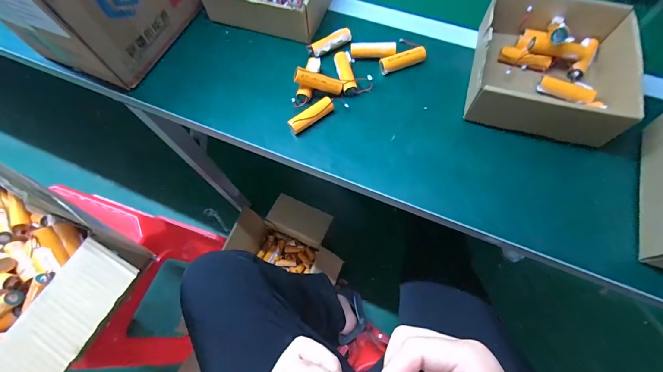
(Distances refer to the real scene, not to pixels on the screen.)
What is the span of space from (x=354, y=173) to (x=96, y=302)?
37.4cm

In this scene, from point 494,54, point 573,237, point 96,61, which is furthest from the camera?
point 494,54

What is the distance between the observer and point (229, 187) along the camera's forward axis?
0.994 meters

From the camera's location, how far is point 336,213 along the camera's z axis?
3.369 feet

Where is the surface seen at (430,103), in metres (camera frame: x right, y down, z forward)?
(0.149, -0.125, 0.464)

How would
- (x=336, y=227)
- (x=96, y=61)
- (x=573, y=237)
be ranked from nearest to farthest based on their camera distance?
(x=573, y=237) < (x=96, y=61) < (x=336, y=227)

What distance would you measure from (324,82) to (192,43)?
0.272 m

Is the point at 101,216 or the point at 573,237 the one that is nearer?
the point at 573,237

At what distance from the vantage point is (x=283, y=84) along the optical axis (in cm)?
50.7

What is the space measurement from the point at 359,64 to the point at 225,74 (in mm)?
230

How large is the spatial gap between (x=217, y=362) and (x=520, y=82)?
25.05 inches

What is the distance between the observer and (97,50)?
432 mm

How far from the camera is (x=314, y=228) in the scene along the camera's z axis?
3.415ft

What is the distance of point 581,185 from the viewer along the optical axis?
0.407m

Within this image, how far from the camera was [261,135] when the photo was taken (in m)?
0.468

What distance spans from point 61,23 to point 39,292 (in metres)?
0.352

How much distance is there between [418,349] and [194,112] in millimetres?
461

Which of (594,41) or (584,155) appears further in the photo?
(594,41)

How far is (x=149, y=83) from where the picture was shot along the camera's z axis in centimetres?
51.2

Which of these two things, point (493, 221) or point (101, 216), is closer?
point (493, 221)

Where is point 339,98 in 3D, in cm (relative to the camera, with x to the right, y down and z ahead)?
(1.3, -13.6, 47.5)

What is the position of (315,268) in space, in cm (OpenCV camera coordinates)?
(-5.0, 26.2, 97.0)

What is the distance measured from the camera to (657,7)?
757 millimetres
